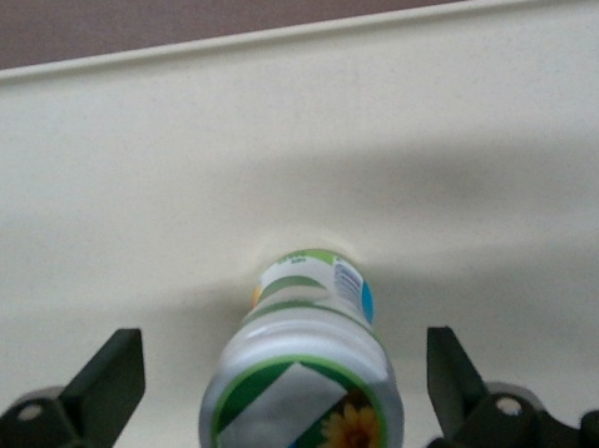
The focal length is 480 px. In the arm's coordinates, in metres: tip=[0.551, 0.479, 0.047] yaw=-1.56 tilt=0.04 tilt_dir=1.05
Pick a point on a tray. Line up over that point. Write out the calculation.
Tray: at (503, 153)
Where the gripper would land: (287, 331)
Error right in the image ~ 0.086 m
Error up in the image ~ 0.051 m
Image right, in the arm's axes = (cos(yaw), sin(yaw)) = (cos(-1.56), sin(-1.56)) = (0.011, -1.000)
Image up, in the arm's axes = (-sin(yaw), cos(yaw)) = (1.000, 0.011)
Move = error right * image right + error up * image up = 0.086 * (0.011, -1.000) + 0.051 * (1.000, 0.011) = (0.052, -0.085) m
Goal = tip + move = (0.551, 0.479) + (0.052, -0.085) = (0.603, 0.394) m
Distance to move = sqrt(0.052**2 + (-0.085)**2) = 0.100 m
Lined up before moving (within 0.02 m)? 0.100 >= 0.02, so no
